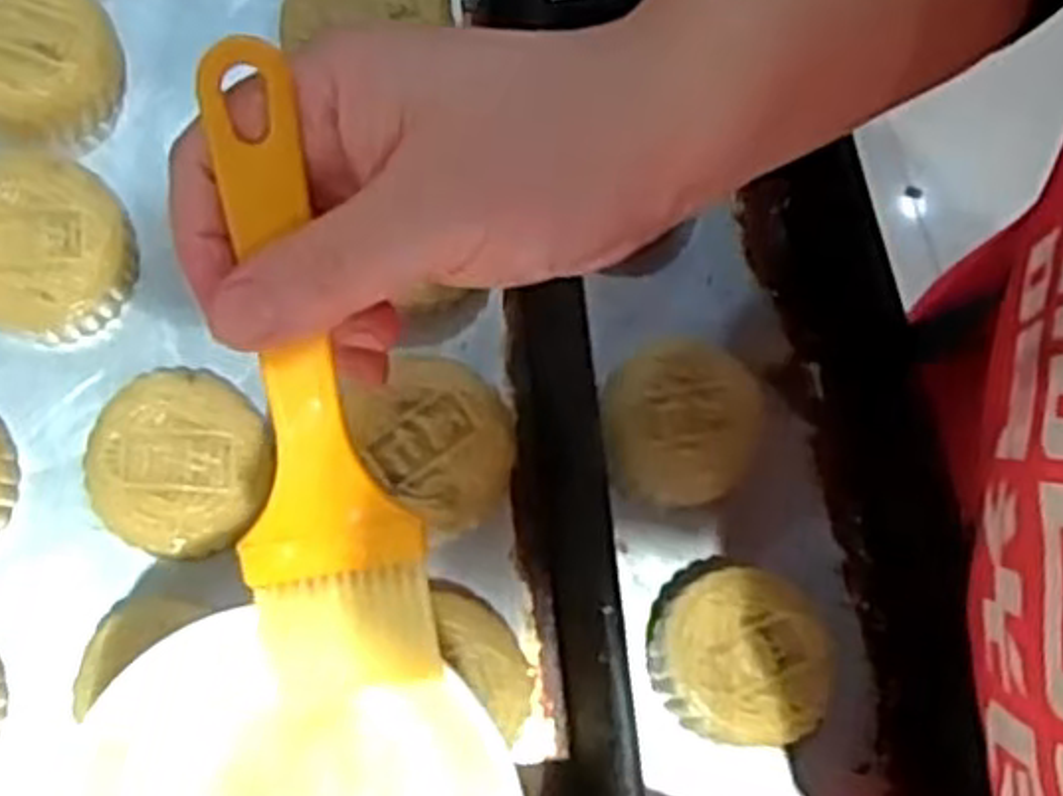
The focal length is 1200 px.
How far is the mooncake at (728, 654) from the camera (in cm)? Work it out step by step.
Edges: (739, 563), (739, 748)
Real size across the line of sight ≈ 6.8 cm
Size in the image = 748 - 563 = 185 px
Depth = focal length × real size / size in the image = 1200 × 6.8 / 185 = 44.1 cm
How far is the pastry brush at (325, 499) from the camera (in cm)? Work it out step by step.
Edges: (254, 37), (354, 682)
Real size across the line of sight ≈ 15.0 cm
Size in the image = √((354 - 254)² + (682 - 37)²) = 653 px
Depth = focal length × real size / size in the image = 1200 × 15.0 / 653 = 27.6 cm
